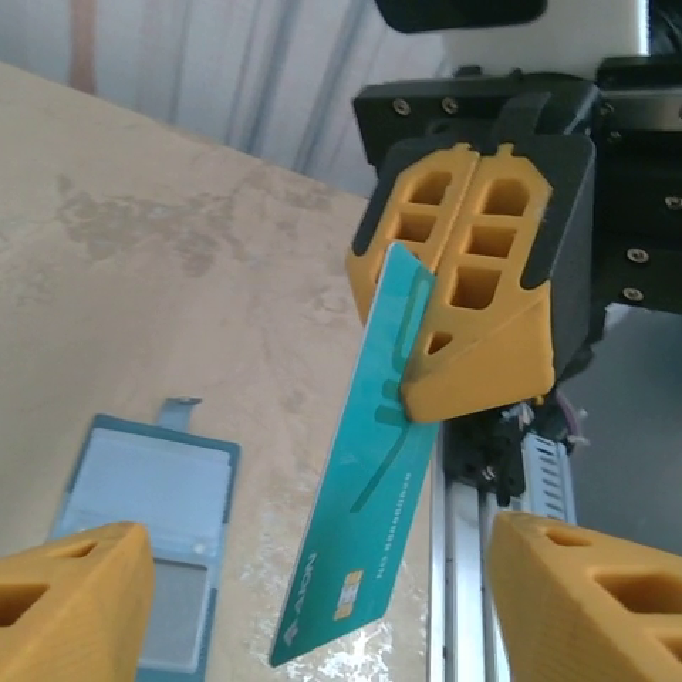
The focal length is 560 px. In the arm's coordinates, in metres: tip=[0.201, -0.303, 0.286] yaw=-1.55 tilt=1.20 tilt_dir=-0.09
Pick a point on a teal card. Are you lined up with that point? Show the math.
Teal card: at (351, 547)
Going straight down, the gripper lands at: (287, 573)
Offset right in the picture ≈ 0.016 m
Offset up in the picture ≈ 0.011 m
Picture right, in the arm's axes = (cos(yaw), sin(yaw)) = (cos(-1.55), sin(-1.55)) = (0.021, -1.000)
Picture up, in the arm's axes = (-sin(yaw), cos(yaw)) = (1.000, 0.021)
Move = offset right × picture right + offset up × picture up = 0.016 × (0.021, -1.000) + 0.011 × (1.000, 0.021) = (0.011, -0.016) m
Goal = tip + move = (0.201, -0.303) + (0.011, -0.016) = (0.212, -0.319) m
Distance to move = √(0.011² + (-0.016)²) = 0.019 m
Lined up (within 0.02 m)? 0.019 < 0.02, so yes
